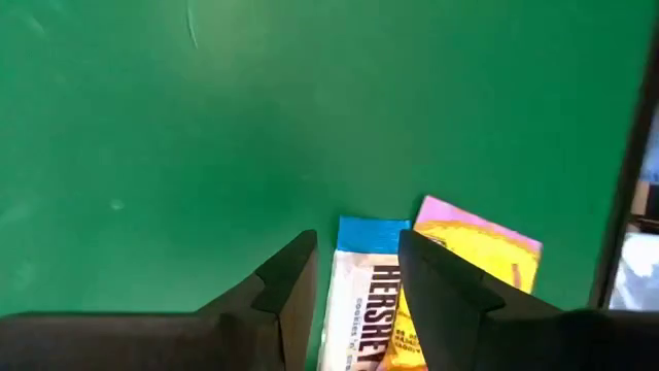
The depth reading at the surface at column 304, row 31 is 11.9 cm.
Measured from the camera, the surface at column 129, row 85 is 10.3 cm away.
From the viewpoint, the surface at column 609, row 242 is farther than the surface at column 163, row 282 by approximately 8.4 cm.
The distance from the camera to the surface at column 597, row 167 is 18.5 cm.
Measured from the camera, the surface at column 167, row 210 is 11.3 cm away.
